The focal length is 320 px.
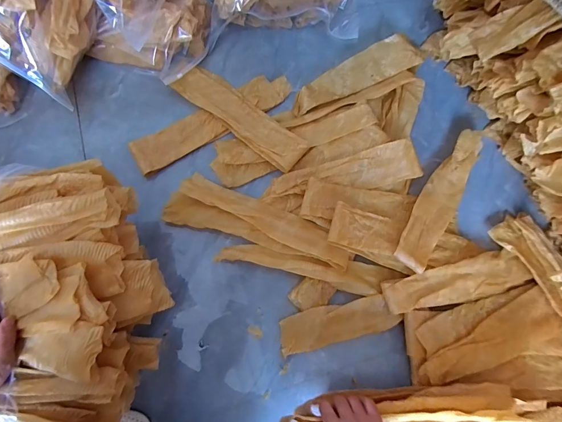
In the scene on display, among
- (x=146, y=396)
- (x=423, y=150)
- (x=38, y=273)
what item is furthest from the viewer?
(x=423, y=150)

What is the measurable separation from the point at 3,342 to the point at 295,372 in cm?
44.4

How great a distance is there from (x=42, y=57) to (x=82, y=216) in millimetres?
414

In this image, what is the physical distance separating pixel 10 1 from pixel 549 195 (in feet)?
3.408

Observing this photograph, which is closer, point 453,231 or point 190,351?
point 190,351

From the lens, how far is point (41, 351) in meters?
0.368

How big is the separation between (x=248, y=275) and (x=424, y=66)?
2.156 feet

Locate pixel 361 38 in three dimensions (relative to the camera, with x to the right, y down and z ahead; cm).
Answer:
(19.2, -42.0, 80.1)

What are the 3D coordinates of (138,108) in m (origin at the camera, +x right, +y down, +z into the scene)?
(-0.325, -0.232, 0.689)

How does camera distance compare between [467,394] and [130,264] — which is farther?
[467,394]

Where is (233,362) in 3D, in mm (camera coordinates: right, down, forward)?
(-88, 270, 560)

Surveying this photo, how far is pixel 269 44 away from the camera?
77.6 centimetres

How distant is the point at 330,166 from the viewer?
0.676m

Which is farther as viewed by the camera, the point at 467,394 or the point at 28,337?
the point at 467,394

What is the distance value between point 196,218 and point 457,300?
1.661 feet

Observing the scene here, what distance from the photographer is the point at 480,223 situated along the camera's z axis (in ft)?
2.351

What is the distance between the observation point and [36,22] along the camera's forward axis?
54.8 cm

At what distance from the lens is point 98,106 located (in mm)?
652

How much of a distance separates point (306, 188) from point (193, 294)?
0.305 metres

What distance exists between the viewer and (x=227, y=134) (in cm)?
68.3

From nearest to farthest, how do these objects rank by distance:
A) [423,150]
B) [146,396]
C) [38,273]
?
[38,273]
[146,396]
[423,150]

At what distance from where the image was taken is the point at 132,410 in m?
0.503

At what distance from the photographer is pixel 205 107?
681 millimetres
